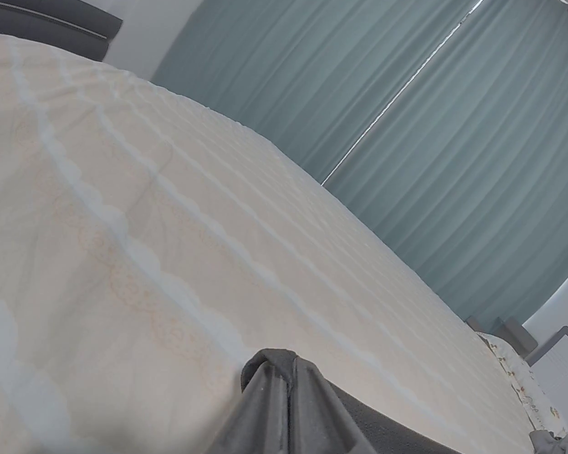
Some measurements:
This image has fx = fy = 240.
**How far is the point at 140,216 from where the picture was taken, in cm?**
Maybe 13.6 centimetres.

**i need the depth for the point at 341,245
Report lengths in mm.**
Depth: 414 millimetres.

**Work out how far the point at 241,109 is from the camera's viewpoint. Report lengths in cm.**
I'd estimate 147.2 centimetres.

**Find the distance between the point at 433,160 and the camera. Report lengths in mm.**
Roughly 1172 millimetres from the viewpoint.

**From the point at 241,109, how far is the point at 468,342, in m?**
I get 1.701 metres.

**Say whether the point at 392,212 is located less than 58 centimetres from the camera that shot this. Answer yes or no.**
no

